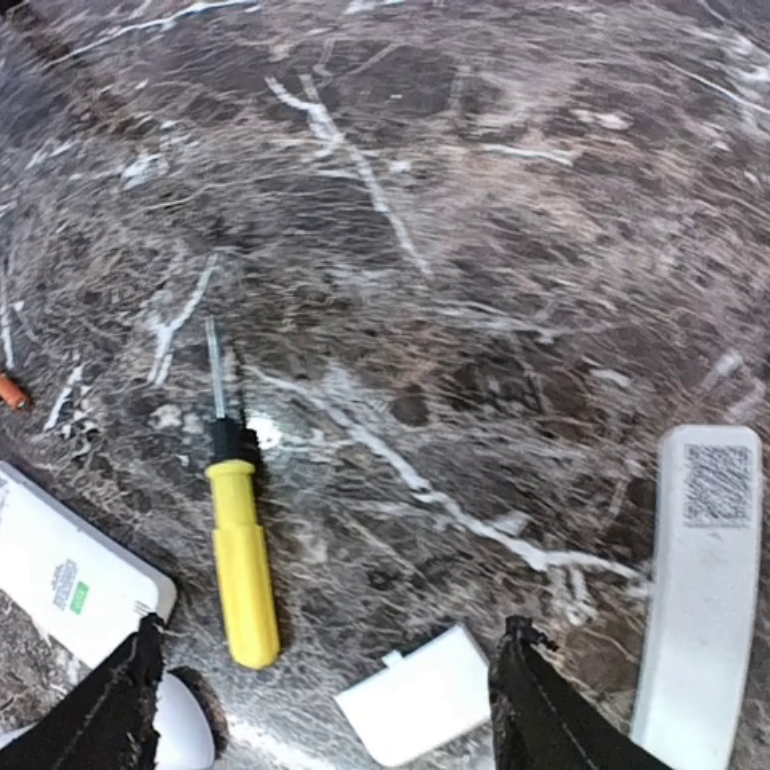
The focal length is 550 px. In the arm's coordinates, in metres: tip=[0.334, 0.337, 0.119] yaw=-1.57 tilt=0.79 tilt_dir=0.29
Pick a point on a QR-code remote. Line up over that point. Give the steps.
QR-code remote: pixel (717, 472)
Spot straight below the gripper: (406, 608)
Offset right in the picture ≈ 0.114 m
Offset up in the picture ≈ 0.039 m
Picture right, in the arm's axes = (cos(yaw), sin(yaw)) = (cos(-1.57), sin(-1.57)) = (0.001, -1.000)
Picture up, in the arm's axes = (-sin(yaw), cos(yaw)) = (1.000, 0.001)
Move = offset right × picture right + offset up × picture up = 0.114 × (0.001, -1.000) + 0.039 × (1.000, 0.001) = (0.039, -0.114) m
Target = tip + move = (0.334, 0.337) + (0.039, -0.114) = (0.373, 0.223) m
Distance to move = √(0.039² + (-0.114)²) = 0.120 m
Lined up already (within 0.02 m)? 0.120 ≥ 0.02, so no
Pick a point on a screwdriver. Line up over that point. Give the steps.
Screwdriver: pixel (239, 546)
Spot straight below the gripper: (406, 608)
Offset right in the picture ≈ -0.061 m
Offset up in the picture ≈ 0.024 m
Picture right, in the arm's axes = (cos(yaw), sin(yaw)) = (cos(-1.57), sin(-1.57)) = (0.001, -1.000)
Picture up, in the arm's axes = (-sin(yaw), cos(yaw)) = (1.000, 0.001)
Move = offset right × picture right + offset up × picture up = -0.061 × (0.001, -1.000) + 0.024 × (1.000, 0.001) = (0.024, 0.061) m
Target = tip + move = (0.334, 0.337) + (0.024, 0.061) = (0.358, 0.398) m
Distance to move = √(0.024² + 0.061²) = 0.066 m
Lined up already (within 0.02 m)? 0.066 ≥ 0.02, so no
